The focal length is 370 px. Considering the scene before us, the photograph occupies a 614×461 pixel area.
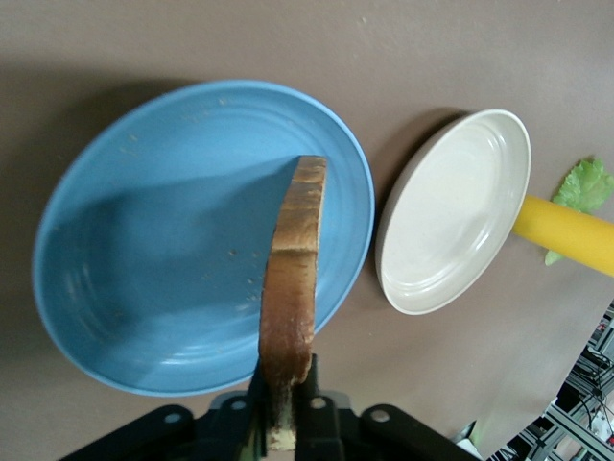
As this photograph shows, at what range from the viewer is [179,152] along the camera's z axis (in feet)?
0.62

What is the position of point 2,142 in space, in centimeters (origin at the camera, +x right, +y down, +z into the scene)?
(-13.0, -3.9, 15.6)

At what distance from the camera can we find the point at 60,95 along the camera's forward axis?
0.16 metres

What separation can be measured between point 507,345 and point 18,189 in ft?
2.40

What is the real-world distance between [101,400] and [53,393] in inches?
1.17

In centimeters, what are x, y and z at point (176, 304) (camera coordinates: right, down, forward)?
(-8.4, 4.4, 23.2)

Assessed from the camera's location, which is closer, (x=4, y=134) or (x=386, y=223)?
(x=4, y=134)

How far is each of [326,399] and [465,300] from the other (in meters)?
0.41

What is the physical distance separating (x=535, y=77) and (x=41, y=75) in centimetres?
39.1

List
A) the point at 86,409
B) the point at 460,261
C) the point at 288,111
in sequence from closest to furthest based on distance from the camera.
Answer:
1. the point at 288,111
2. the point at 86,409
3. the point at 460,261

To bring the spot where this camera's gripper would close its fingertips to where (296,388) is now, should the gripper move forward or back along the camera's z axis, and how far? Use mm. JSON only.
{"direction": "back", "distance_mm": 35}

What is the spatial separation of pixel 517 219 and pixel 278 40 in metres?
0.35

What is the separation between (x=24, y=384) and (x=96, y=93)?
0.16 metres

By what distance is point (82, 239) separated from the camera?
0.592 ft

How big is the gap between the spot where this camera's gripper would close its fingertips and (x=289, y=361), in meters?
0.05

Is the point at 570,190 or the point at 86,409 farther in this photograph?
the point at 570,190

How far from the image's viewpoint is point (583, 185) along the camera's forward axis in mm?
512

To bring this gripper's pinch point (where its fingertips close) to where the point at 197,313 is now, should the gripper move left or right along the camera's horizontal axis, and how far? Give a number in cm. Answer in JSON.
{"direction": "left", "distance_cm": 6.4}

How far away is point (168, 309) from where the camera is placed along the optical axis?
23.0cm

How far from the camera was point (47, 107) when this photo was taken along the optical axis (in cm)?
15.9

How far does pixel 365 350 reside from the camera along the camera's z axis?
39.5 centimetres

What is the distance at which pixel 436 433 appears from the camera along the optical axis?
102 mm

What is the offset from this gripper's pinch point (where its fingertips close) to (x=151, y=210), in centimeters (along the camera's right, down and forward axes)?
(-7.4, -7.5, 3.3)

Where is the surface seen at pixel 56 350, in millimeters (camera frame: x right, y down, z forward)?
(-142, 65, 206)

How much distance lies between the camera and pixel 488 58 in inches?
11.89

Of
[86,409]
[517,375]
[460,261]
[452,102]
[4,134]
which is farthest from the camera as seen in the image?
[517,375]

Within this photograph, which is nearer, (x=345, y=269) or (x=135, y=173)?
(x=135, y=173)
